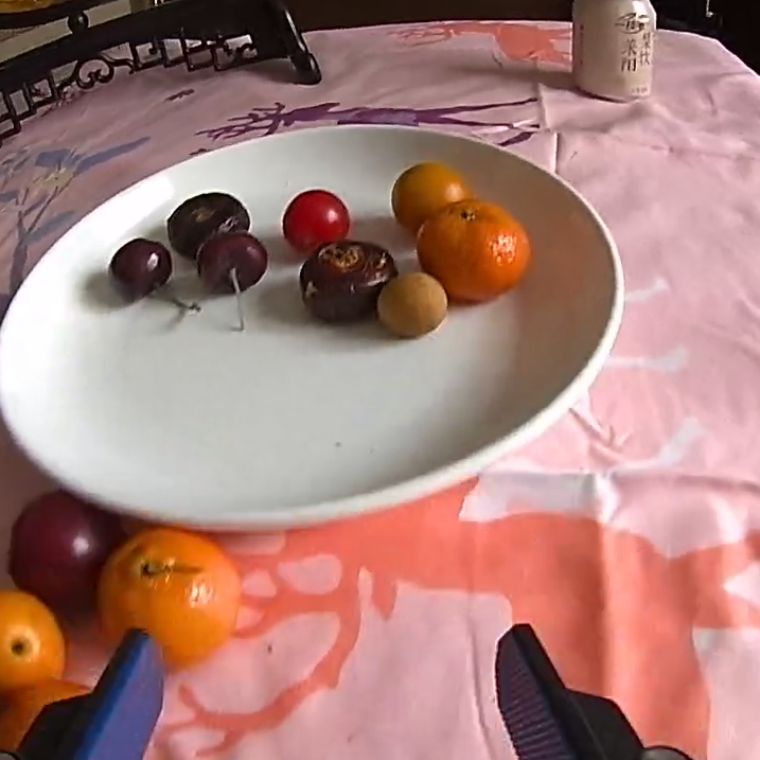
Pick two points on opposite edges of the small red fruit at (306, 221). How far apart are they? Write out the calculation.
Physical span ≈ 3.0 cm
Endpoints: (283, 232), (345, 205)
Apparent span = √((345 − 283)² + (232 − 205)²) = 68 px
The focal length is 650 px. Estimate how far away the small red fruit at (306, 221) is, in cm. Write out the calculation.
Depth = focal length × physical span ÷ apparent span = 650 × 3.0 ÷ 68 = 28.7 cm
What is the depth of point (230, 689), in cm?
17.8
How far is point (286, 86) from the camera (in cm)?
48.5
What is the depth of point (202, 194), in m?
0.301
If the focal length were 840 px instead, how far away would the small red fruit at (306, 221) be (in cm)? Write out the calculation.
Depth = focal length × physical span ÷ apparent span = 840 × 3.0 ÷ 68 = 37.1 cm
